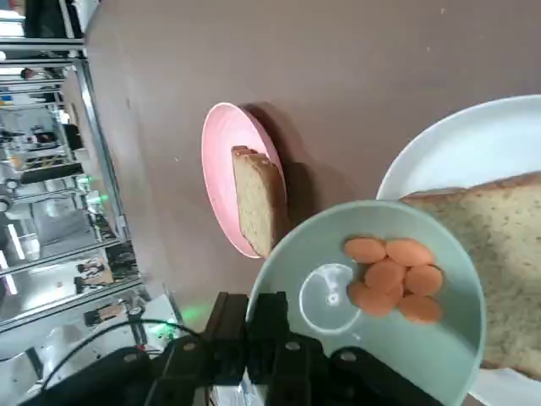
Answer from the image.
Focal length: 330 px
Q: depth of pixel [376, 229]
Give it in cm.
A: 16.3 centimeters.
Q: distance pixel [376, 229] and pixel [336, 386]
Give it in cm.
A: 8.7 centimeters.
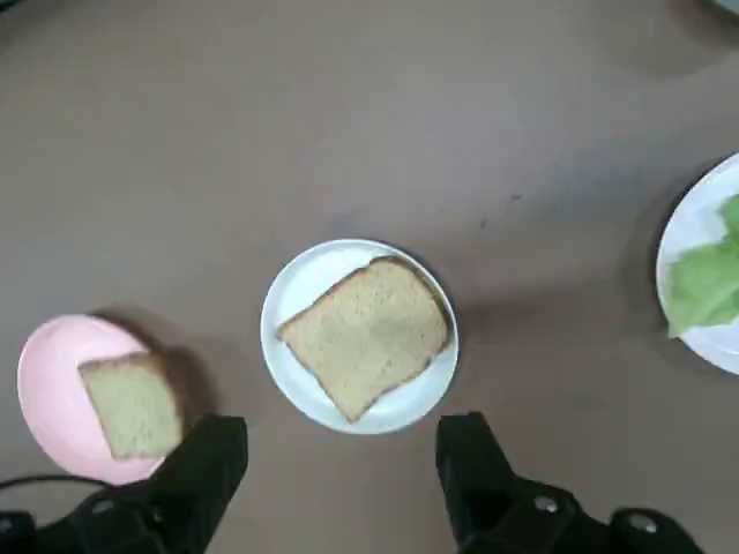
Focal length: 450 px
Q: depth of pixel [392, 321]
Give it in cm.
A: 38.9 centimeters.
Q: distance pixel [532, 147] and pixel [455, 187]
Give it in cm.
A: 6.8 centimeters.
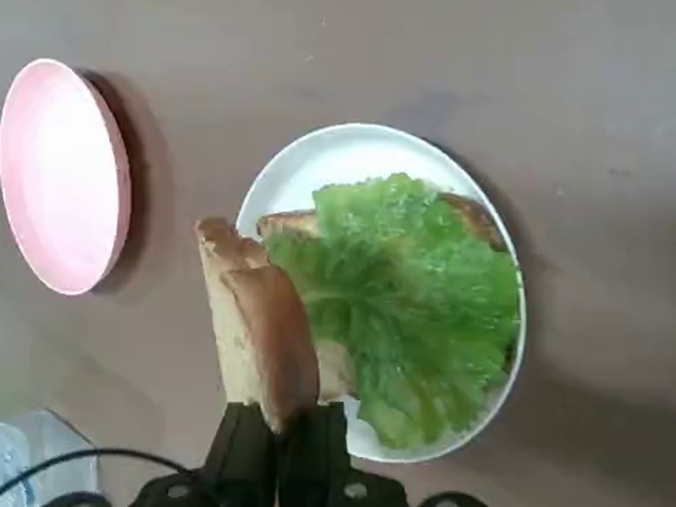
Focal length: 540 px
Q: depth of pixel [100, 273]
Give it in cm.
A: 42.4 centimeters.
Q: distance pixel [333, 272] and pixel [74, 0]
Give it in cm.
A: 35.3 centimeters.
